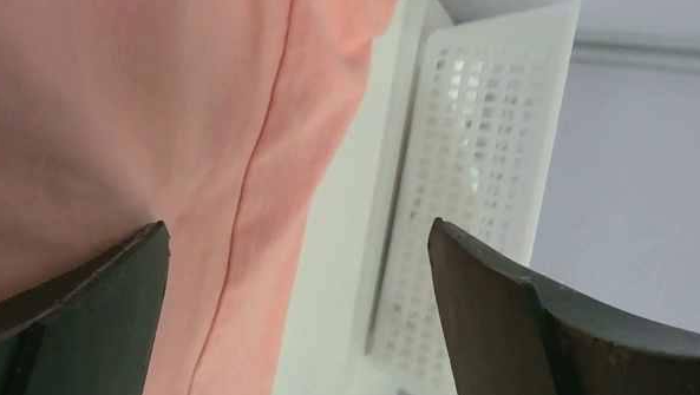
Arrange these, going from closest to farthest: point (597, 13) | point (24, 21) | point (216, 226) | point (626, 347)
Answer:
point (626, 347), point (24, 21), point (216, 226), point (597, 13)

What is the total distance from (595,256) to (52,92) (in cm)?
59.8

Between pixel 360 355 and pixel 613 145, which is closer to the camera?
pixel 360 355

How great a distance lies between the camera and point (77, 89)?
108 mm

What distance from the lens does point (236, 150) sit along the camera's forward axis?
170 mm

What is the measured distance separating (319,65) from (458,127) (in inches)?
7.85

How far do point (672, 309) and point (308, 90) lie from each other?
1.763 feet

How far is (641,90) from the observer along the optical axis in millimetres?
559

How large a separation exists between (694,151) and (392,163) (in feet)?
1.210

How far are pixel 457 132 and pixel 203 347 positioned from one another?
257mm

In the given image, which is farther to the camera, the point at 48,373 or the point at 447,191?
the point at 447,191

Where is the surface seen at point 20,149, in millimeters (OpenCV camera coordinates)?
(-68, -10, 99)

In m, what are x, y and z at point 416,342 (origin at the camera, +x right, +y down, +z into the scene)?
(0.049, 0.111, 0.403)

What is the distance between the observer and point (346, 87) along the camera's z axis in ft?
0.716

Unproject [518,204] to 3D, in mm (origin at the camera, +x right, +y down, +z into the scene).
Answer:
(112, 4, 355)

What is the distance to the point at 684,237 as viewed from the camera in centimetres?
56.0

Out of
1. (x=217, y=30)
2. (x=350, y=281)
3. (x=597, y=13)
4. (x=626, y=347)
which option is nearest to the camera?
(x=626, y=347)

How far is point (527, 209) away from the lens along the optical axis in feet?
1.152

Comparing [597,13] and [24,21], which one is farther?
[597,13]

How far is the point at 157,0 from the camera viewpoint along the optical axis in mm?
126

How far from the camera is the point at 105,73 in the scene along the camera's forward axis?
0.115 m

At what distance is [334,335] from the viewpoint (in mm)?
325

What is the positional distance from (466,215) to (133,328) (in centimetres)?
29.3
